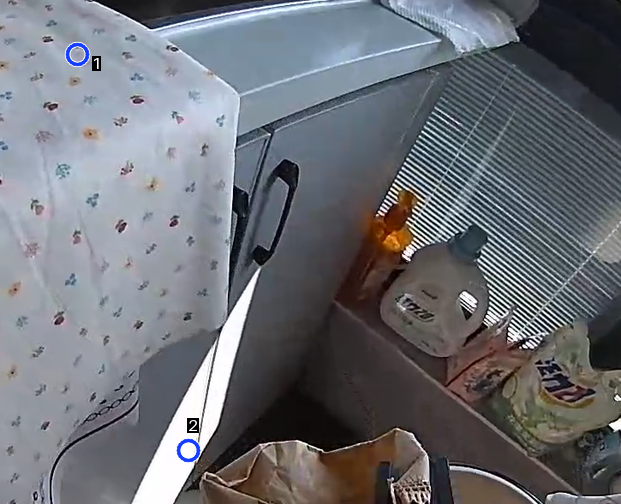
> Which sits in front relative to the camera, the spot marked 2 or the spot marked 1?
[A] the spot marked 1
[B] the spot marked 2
A
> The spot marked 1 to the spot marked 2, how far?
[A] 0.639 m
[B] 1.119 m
A
